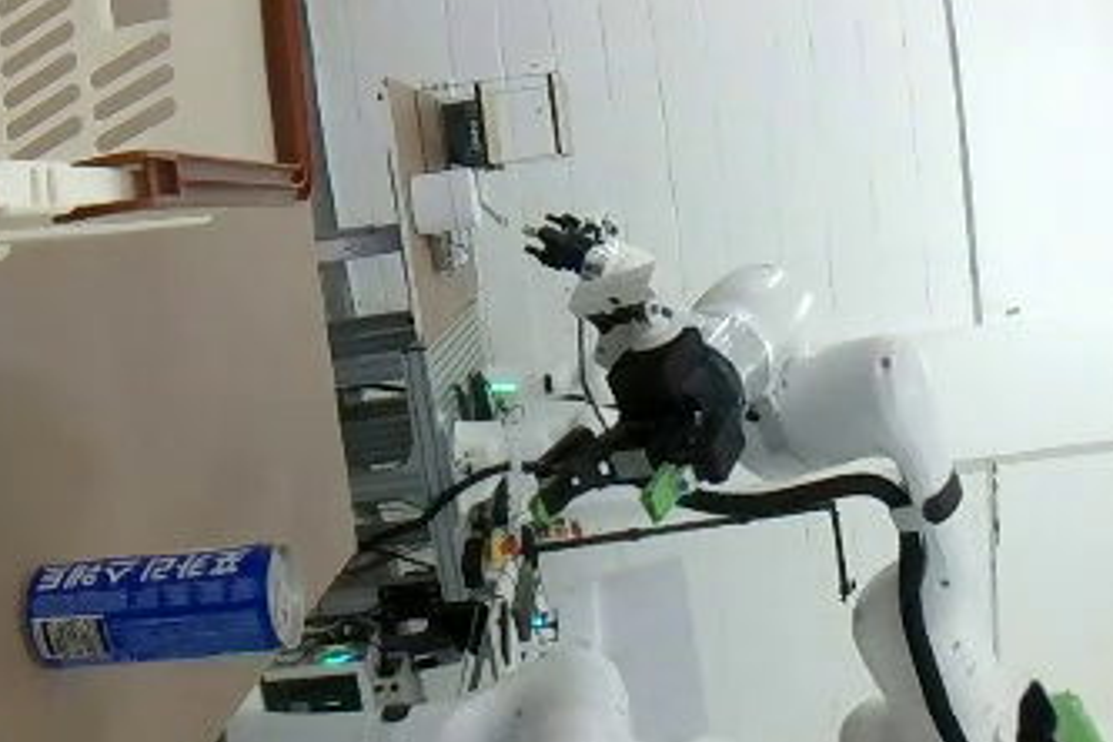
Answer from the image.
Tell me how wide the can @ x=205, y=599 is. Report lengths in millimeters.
approximately 49 millimetres
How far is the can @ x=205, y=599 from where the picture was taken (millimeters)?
approximately 539 millimetres
